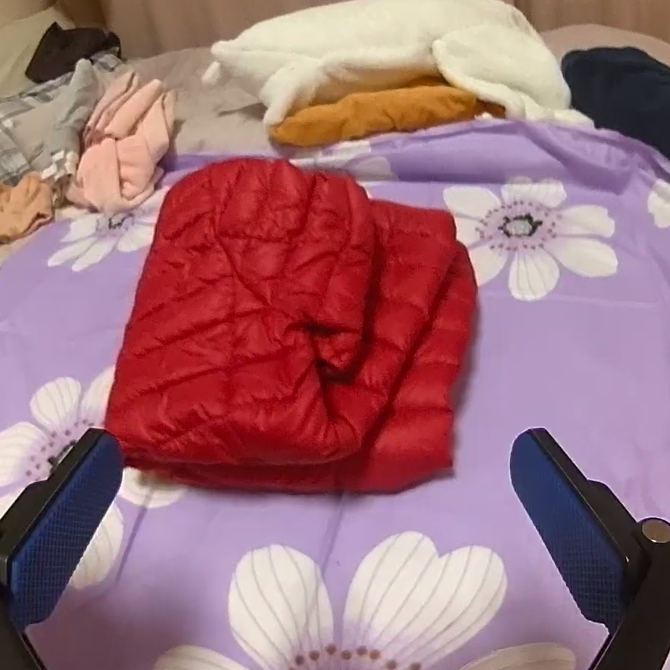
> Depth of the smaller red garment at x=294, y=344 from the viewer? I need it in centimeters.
26.5 cm
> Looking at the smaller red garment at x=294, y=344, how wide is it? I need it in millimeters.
236 mm
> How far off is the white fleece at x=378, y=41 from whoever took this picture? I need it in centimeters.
58.5 cm
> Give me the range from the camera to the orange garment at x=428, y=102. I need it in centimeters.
57.0 cm
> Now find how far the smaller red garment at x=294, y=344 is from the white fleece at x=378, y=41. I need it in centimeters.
51.5 cm
